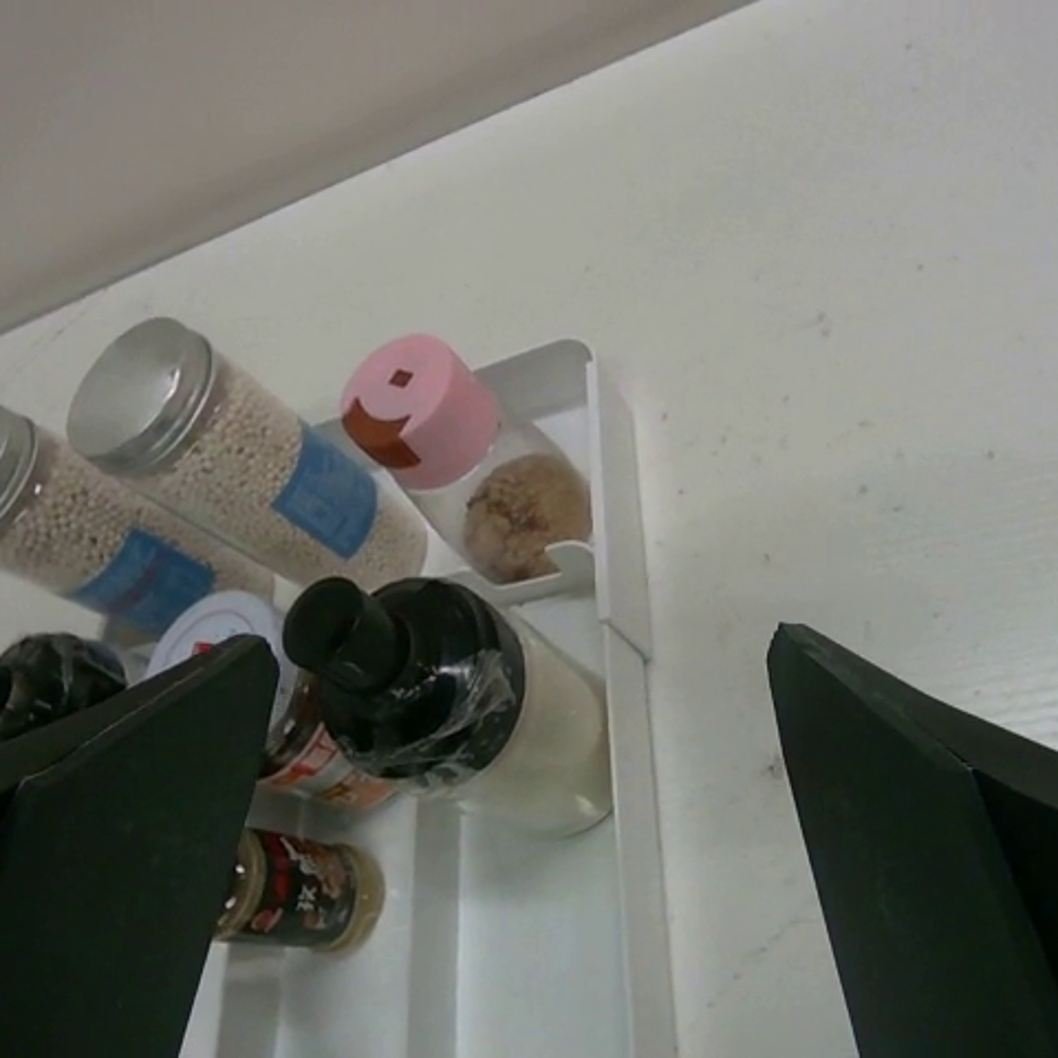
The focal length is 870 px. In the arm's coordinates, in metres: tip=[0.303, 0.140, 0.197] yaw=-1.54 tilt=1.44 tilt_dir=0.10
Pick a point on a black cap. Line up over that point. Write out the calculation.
Black cap: at (437, 688)
Going straight down, the gripper lands at: (776, 848)
Error right in the image ≈ -0.055 m
Error up in the image ≈ 0.024 m
Image right, in the arm's axes = (cos(yaw), sin(yaw)) = (cos(-1.54), sin(-1.54)) = (0.031, -1.000)
Image up, in the arm's axes = (-sin(yaw), cos(yaw)) = (1.000, 0.031)
Move = error right × image right + error up × image up = -0.055 × (0.031, -1.000) + 0.024 × (1.000, 0.031) = (0.022, 0.056) m
Target = tip + move = (0.303, 0.140) + (0.022, 0.056) = (0.325, 0.196) m
Length of the move = √(0.022² + 0.056²) = 0.060 m
Lined up to begin with (within 0.02 m)? 0.060 ≥ 0.02, so no
